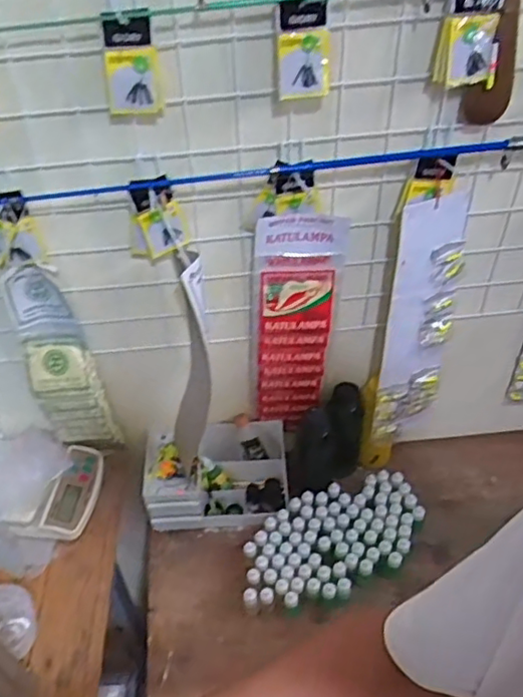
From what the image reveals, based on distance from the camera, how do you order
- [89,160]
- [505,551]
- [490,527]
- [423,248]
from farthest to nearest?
[490,527] > [423,248] > [89,160] > [505,551]

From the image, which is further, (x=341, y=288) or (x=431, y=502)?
(x=431, y=502)

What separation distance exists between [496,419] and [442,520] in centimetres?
21.5

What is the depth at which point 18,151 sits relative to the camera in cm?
70.7

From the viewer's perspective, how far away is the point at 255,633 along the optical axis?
2.884ft

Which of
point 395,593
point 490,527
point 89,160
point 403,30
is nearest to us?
point 403,30

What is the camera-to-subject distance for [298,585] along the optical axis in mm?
881

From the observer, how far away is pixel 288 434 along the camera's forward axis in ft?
3.523

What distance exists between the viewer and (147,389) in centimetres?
96.5

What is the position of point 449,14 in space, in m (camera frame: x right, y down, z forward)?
(0.177, -0.316, 0.633)

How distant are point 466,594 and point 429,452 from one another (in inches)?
27.24

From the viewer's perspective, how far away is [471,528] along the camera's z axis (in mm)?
1003

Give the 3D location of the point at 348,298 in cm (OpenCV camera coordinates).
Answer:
(12.0, -6.8, 88.6)

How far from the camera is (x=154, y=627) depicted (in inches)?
34.73

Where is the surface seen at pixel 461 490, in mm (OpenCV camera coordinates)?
(326, 235, 1036)

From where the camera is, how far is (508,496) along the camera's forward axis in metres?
1.033

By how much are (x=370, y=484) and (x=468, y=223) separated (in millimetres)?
427

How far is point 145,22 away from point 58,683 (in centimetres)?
76.3

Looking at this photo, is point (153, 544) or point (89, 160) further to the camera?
point (153, 544)

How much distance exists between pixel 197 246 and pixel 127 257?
0.295ft

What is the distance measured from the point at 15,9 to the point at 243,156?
0.273 m

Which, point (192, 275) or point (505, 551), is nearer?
point (505, 551)

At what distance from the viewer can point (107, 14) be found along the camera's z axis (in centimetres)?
61.5
